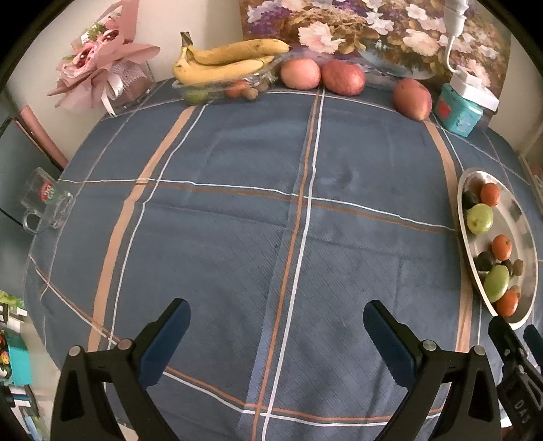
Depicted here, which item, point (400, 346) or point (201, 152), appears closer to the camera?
point (400, 346)

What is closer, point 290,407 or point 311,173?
point 290,407

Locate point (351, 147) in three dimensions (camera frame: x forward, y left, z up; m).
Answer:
(0.234, -0.098, 0.116)

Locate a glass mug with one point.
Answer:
(46,203)

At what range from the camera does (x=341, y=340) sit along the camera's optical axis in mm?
157

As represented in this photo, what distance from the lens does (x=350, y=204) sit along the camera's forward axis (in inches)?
8.03

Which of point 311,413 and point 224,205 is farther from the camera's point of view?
point 224,205

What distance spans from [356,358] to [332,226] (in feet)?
0.41

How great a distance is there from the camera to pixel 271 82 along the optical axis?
0.28m

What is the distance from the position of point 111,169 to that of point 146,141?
82mm

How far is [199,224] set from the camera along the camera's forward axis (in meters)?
0.21

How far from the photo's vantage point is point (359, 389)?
13.7 cm

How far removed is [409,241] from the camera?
0.18m

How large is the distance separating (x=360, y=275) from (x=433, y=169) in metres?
0.19

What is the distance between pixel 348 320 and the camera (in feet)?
0.54

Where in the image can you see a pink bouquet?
(101,74)

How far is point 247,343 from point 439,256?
0.21 meters

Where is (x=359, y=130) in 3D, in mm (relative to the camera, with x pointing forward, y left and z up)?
(246, -119, 151)

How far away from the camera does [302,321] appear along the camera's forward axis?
0.547ft
